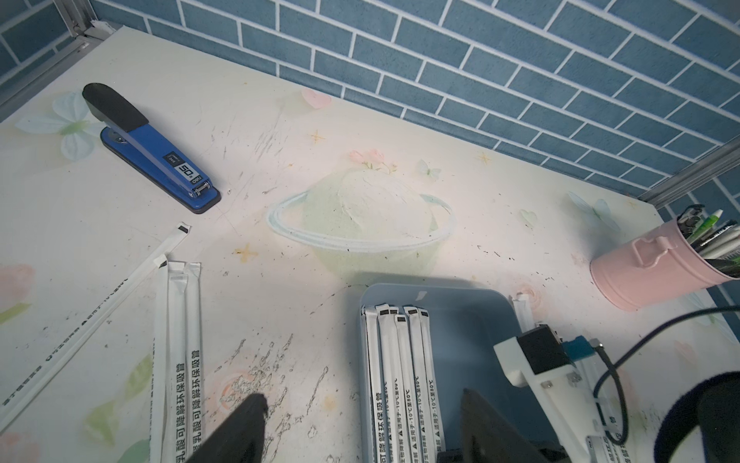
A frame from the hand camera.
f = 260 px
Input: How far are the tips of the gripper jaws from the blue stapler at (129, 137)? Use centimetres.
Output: 33.4
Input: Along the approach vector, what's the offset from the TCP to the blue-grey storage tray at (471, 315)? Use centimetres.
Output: 19.0
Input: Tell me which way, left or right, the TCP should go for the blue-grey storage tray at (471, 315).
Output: right
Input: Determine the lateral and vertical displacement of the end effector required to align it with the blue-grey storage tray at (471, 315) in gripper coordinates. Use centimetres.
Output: right: 13.7, then down: 12.9
